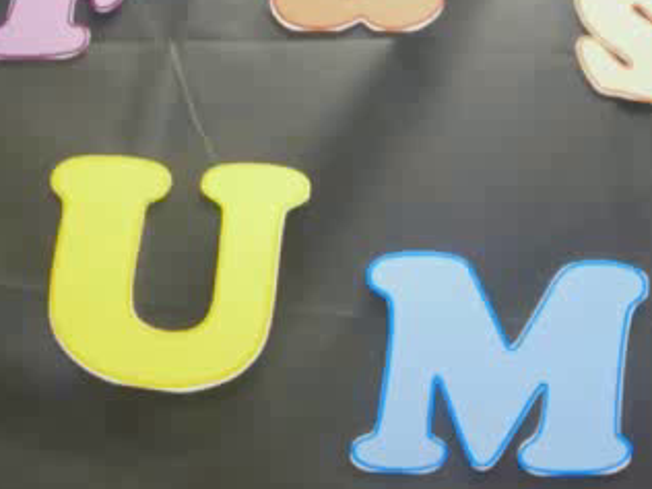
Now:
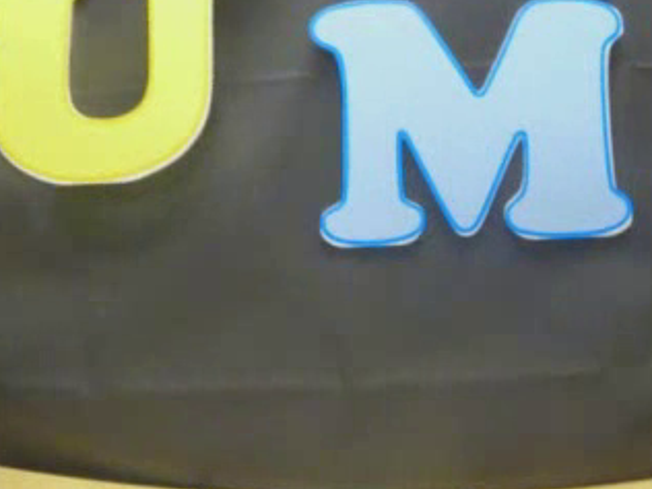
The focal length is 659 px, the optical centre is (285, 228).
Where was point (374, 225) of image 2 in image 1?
[400, 456]
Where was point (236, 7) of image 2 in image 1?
[302, 233]
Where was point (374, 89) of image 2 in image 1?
[418, 337]
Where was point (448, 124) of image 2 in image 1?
[480, 373]
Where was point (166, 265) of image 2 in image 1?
[203, 466]
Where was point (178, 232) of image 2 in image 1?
[220, 438]
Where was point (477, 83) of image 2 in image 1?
[511, 338]
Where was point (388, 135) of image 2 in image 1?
[425, 378]
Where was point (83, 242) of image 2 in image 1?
[127, 434]
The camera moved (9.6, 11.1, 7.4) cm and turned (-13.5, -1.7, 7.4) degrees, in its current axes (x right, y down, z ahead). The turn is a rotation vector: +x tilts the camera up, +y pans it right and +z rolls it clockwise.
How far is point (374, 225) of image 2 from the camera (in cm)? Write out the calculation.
Same point in image 1: (400, 456)
Lens distortion: too large to triangulate
Depth by eye: about 75.1 cm
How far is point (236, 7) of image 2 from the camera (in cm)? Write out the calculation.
Same point in image 1: (302, 233)
Lens distortion: too large to triangulate
Depth by eye: about 74.2 cm
